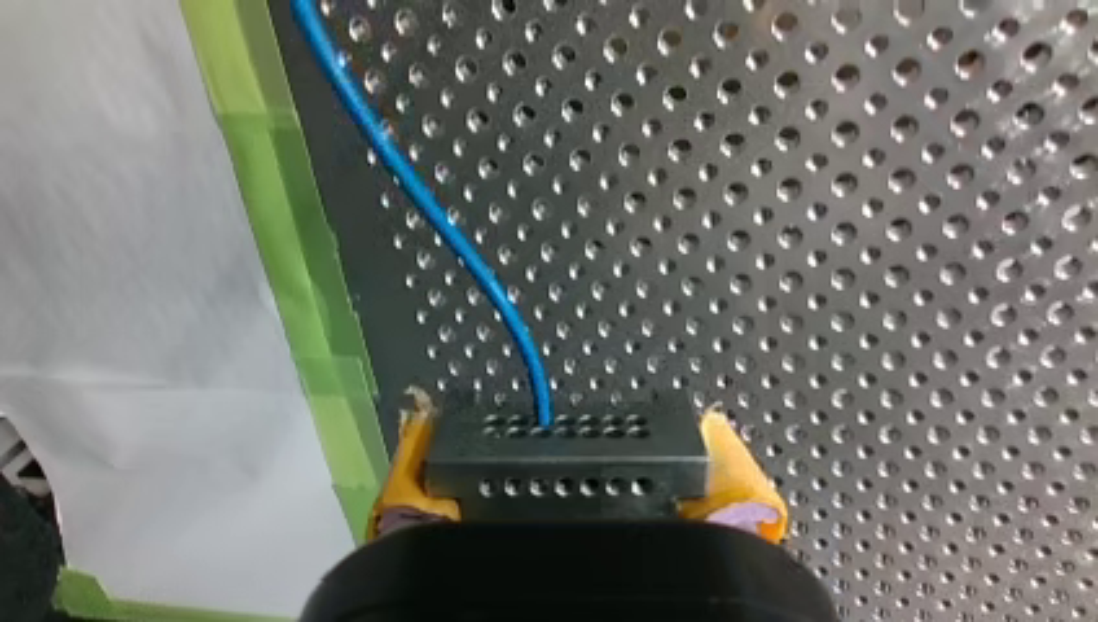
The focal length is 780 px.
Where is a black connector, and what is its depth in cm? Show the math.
Position in the image: (571, 467)
Edge pixels: (428, 458), (705, 455)
Apparent size = sqrt((705 - 428)^2 + (458 - 455)^2) = 277 px
Physical size ≈ 4.0 cm
Distance = focal length * physical size / apparent size = 780 * 4.0 / 277 = 11.3 cm
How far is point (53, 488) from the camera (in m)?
0.567
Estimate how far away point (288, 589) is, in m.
0.534
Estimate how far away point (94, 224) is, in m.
0.406
